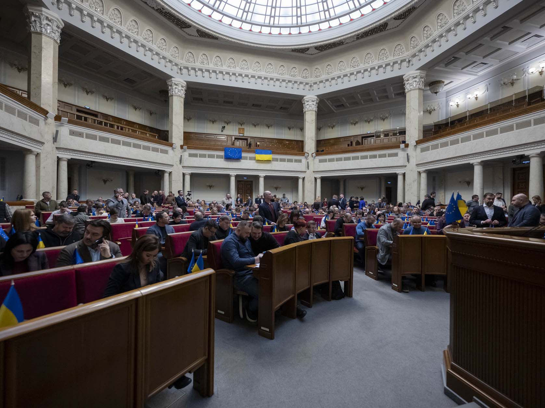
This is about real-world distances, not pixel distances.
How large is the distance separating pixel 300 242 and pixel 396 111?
1933cm

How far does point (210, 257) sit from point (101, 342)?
7.00 ft

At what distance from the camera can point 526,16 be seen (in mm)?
10799

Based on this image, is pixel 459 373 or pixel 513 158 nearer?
pixel 459 373

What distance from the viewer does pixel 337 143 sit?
21.5m

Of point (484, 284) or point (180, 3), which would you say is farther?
point (180, 3)

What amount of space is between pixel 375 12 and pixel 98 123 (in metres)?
16.5

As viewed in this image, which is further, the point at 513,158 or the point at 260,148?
the point at 260,148

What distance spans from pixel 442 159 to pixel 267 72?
1174 centimetres

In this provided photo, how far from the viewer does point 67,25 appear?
10.8 m

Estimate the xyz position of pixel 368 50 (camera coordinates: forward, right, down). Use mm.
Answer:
(16386, 5792, -9328)

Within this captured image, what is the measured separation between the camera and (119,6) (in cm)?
1247

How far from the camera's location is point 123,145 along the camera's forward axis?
1320 cm

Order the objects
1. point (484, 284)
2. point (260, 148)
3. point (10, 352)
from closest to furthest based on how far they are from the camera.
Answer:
point (10, 352), point (484, 284), point (260, 148)

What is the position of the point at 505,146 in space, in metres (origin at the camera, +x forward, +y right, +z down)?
(10.60, 9.12, -2.25)

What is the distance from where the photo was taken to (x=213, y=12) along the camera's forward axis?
16.4m

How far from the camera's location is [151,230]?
14.5 feet

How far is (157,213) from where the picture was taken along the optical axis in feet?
15.7

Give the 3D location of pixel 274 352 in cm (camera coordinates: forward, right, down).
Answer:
(273, 2, 150)

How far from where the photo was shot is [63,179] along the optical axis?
10823 mm

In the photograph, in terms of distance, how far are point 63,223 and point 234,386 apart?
2.85 m

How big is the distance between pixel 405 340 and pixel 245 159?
1570cm

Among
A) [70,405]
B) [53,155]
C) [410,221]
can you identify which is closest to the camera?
[70,405]
